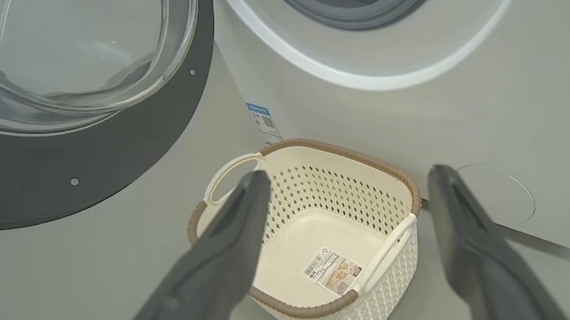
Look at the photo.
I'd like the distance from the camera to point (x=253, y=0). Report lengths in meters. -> 0.618m
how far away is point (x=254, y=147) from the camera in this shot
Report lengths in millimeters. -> 957mm
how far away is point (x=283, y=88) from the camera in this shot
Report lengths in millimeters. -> 685mm
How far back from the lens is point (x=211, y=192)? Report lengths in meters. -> 0.619m
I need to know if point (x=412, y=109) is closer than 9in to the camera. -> no
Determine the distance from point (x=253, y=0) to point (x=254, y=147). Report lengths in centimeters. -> 40.1cm
